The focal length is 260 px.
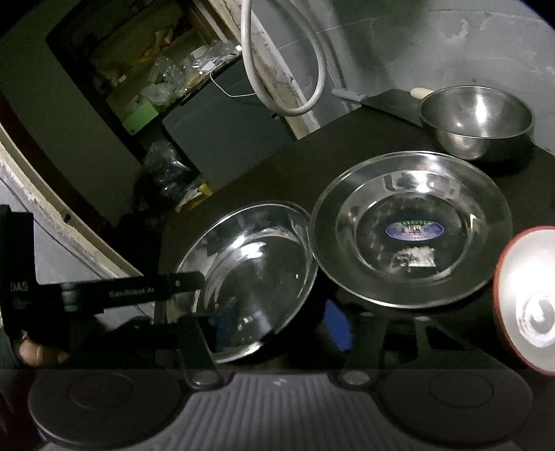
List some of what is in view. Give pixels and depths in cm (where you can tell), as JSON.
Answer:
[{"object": "cleaver", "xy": [385, 101], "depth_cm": 34.2}, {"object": "small steel bowl", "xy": [477, 120], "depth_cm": 19.0}, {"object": "deep steel plate", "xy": [243, 274], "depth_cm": 24.1}, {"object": "sticker", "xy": [413, 229], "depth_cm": 19.0}, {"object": "white bowl", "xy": [527, 302]}]

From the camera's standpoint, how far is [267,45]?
485mm

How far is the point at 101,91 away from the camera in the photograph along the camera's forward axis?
1.242 metres

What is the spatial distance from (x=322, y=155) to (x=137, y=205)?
60.84 inches

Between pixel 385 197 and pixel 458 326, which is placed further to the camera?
pixel 385 197

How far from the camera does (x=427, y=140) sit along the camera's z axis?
0.810 feet

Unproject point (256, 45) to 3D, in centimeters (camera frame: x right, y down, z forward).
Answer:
(-5.9, -46.9, 48.7)

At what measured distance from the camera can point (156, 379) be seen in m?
0.051

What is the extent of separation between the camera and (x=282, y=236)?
231 millimetres

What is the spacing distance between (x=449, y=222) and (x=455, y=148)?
0.068 meters

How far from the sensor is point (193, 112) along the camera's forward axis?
0.850m

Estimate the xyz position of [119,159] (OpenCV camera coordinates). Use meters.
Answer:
(-1.124, -0.570, 1.477)

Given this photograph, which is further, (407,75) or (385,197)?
(407,75)

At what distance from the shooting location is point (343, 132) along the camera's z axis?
343 millimetres

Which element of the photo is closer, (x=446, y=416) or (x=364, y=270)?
(x=446, y=416)

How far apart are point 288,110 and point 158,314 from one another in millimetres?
452

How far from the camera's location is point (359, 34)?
33.1 cm

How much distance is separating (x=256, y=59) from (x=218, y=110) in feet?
1.320
